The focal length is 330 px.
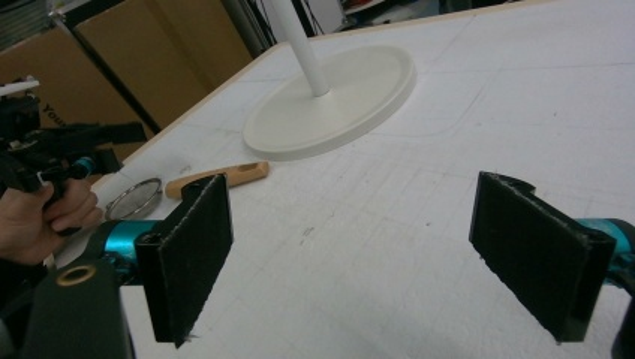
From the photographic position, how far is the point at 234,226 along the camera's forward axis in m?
0.278

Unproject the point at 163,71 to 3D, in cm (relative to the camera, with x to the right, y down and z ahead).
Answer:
(-86.5, -61.1, 183.0)

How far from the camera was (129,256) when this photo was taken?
0.070 m

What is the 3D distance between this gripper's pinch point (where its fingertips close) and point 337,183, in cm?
15.0

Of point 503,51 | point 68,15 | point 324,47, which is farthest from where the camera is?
point 68,15

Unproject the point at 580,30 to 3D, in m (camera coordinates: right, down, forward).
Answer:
(0.225, -0.127, 0.277)

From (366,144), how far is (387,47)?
178 millimetres

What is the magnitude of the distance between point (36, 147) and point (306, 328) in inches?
12.75

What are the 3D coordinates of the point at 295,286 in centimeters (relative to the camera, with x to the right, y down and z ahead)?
(-1.3, 6.7, 20.4)

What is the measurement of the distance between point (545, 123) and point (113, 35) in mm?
1981

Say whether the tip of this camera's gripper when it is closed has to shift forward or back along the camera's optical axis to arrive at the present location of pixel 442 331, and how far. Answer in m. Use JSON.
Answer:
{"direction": "forward", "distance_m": 0.038}

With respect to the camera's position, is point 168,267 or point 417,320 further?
point 417,320

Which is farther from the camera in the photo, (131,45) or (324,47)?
(131,45)

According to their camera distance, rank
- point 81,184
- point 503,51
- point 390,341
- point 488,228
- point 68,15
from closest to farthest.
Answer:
point 488,228 < point 390,341 < point 503,51 < point 81,184 < point 68,15

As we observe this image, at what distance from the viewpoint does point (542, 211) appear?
70mm

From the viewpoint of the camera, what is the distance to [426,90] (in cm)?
30.9

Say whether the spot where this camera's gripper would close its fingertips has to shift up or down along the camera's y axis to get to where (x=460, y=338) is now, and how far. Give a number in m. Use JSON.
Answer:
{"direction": "down", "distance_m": 0.065}

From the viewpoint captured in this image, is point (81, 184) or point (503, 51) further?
point (81, 184)

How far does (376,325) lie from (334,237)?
69 mm

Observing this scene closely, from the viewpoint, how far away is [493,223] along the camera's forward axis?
0.087 m

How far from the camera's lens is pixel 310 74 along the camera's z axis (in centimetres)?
35.6

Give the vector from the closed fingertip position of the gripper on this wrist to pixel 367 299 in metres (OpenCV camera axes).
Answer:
(0.019, 0.059, 0.064)

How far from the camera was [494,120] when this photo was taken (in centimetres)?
23.9

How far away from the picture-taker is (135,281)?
68 millimetres

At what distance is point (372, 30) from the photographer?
1.644 ft

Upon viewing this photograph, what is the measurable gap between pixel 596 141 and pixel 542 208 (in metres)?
0.169

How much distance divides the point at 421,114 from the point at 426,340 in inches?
7.54
